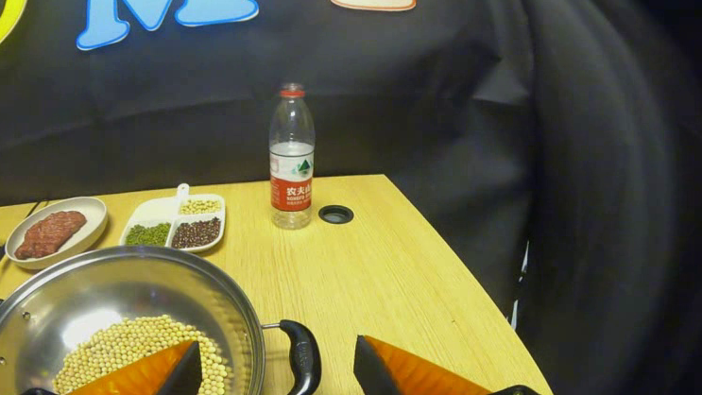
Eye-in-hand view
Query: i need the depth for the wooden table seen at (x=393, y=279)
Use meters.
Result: about 0.350m
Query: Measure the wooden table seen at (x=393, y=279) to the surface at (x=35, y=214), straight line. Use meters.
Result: about 0.615m
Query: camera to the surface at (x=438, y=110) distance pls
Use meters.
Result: about 0.584m
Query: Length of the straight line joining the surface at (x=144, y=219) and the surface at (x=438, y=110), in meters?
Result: about 0.589m
